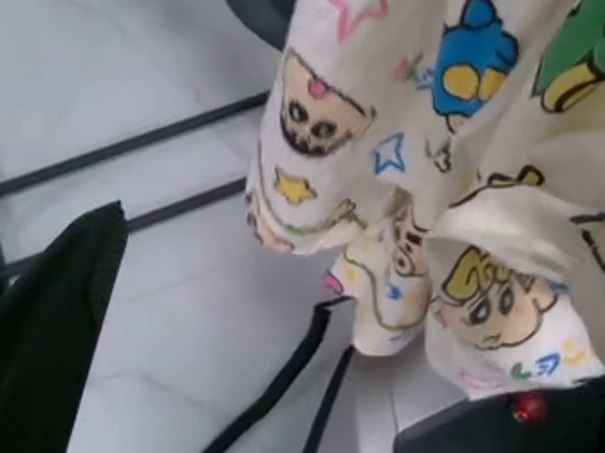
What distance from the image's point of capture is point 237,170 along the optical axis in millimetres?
934

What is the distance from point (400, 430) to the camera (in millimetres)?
515

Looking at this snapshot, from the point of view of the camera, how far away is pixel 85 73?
1.02m

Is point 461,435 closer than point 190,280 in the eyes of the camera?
Yes

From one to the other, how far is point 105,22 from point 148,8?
0.275 ft

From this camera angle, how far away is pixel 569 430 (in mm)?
520

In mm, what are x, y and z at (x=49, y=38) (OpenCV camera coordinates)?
(-458, -340, 1061)

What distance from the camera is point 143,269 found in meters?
0.85

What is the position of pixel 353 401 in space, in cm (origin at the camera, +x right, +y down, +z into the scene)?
(4.6, 15.9, 53.0)

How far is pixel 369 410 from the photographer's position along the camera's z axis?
0.52 meters

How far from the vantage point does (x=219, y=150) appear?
0.95 m

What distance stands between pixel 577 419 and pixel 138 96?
81.0cm

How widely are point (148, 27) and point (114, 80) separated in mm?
133

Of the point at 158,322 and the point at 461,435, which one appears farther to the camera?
the point at 158,322

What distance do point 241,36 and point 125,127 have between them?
271 mm

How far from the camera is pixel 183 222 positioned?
888mm

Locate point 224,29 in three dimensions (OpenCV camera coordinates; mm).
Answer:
(-141, -358, 1072)

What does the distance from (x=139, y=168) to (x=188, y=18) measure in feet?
1.09

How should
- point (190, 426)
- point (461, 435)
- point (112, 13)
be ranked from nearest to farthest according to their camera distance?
1. point (461, 435)
2. point (190, 426)
3. point (112, 13)

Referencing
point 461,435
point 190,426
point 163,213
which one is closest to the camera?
point 461,435

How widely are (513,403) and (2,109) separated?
0.91 metres

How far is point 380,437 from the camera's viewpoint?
511 millimetres
